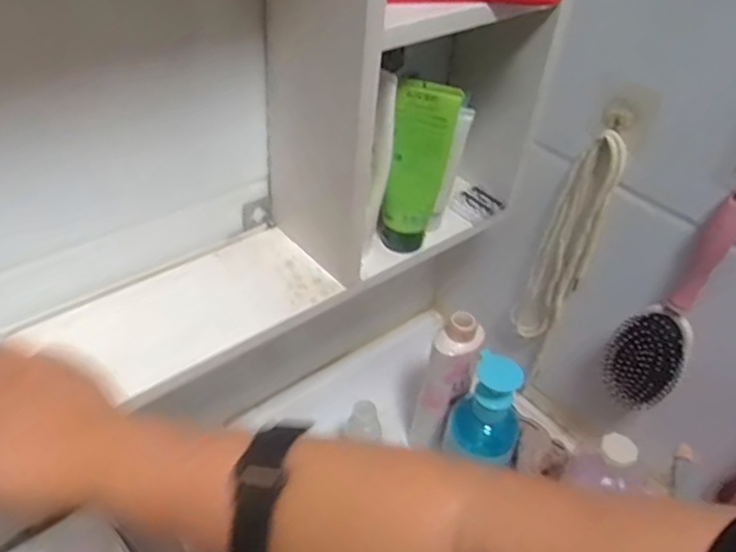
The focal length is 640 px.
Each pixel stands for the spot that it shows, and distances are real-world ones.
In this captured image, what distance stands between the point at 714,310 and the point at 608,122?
0.198 meters

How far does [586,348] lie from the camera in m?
0.706

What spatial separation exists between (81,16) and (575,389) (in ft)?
2.138

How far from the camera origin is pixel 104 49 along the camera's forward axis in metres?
0.614

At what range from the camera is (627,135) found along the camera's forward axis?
569 millimetres

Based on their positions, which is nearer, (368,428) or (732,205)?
(732,205)

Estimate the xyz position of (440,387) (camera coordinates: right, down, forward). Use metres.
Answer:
(0.077, 0.120, 0.686)

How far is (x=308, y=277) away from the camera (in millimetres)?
528

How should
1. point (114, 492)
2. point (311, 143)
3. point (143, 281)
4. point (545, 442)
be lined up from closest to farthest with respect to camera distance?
point (114, 492)
point (311, 143)
point (143, 281)
point (545, 442)

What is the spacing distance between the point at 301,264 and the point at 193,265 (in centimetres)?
9.1

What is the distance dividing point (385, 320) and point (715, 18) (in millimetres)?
509

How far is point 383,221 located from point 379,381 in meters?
0.323

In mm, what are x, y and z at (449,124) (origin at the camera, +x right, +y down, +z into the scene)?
(62, -115, 485)

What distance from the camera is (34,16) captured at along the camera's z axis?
60.3 cm

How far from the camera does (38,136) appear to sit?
64.2 centimetres

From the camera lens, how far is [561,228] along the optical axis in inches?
25.57

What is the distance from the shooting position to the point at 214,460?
13.58 inches

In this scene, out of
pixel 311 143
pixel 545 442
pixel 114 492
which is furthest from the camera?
pixel 545 442

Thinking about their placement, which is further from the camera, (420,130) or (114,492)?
(420,130)

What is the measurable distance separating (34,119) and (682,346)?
65.4 cm

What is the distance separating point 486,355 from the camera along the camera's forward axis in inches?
24.63

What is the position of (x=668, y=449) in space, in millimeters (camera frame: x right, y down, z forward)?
(339, 196, 722)
